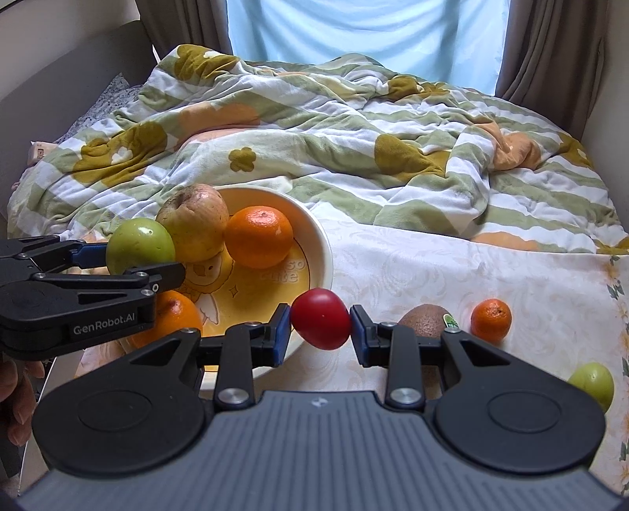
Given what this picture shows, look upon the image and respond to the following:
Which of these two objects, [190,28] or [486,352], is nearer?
[486,352]

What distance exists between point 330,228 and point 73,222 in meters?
0.712

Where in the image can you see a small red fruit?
(321, 318)

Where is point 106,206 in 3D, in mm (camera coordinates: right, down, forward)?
(-537, -90, 602)

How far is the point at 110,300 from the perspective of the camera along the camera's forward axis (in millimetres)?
103

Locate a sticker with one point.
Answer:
(450, 321)

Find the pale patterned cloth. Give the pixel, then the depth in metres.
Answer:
(412, 267), 0.252 metres

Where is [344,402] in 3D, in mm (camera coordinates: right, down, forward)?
(6, 34, 56)

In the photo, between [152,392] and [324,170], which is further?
[324,170]

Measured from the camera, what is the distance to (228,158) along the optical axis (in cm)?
61.7

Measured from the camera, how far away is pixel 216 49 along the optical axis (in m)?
1.095

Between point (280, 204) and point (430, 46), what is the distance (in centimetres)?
124.9

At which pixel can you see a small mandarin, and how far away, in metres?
(491, 318), 0.191 metres

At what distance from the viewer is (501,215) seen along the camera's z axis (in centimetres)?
53.1

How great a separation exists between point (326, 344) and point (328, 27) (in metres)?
1.391

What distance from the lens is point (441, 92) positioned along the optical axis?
0.830m

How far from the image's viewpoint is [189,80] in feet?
2.597

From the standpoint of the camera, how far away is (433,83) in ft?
3.015

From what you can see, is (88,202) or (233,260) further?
(88,202)

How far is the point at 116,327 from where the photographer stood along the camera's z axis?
10.1cm

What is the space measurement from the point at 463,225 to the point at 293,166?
367 millimetres
